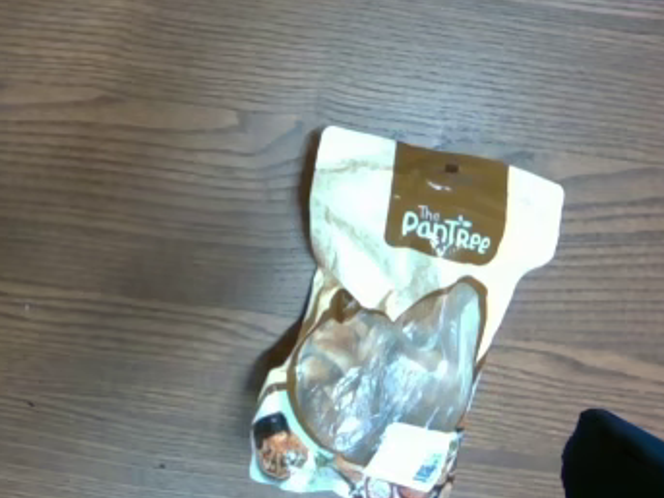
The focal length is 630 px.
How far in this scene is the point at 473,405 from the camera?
42.0 centimetres

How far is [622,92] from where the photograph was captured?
0.42 m

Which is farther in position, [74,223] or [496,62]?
[496,62]

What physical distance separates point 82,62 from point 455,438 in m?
0.32

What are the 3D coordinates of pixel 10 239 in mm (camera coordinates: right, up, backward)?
(-200, 6, -372)

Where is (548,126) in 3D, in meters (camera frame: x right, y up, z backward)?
(0.136, 0.078, -0.412)

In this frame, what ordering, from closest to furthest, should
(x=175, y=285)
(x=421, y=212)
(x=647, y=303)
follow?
(x=421, y=212) < (x=175, y=285) < (x=647, y=303)

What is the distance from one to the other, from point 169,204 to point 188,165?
2.7 centimetres

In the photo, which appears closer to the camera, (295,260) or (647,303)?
(295,260)

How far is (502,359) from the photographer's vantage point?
16.55 inches

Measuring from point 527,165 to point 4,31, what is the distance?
0.34 metres

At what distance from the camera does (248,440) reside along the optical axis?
402mm

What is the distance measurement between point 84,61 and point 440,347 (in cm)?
27.9

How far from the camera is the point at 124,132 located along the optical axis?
37.6 centimetres

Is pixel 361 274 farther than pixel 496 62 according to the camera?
No

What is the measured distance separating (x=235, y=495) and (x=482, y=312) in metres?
0.19

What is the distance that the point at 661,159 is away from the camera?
0.42m

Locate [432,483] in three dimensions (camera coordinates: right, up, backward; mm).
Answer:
(59, -141, -396)

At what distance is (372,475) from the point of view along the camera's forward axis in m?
0.38

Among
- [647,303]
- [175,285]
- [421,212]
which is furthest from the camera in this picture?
[647,303]

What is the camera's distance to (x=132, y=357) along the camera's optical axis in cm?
38.8

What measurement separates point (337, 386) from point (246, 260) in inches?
3.69

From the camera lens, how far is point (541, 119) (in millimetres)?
411
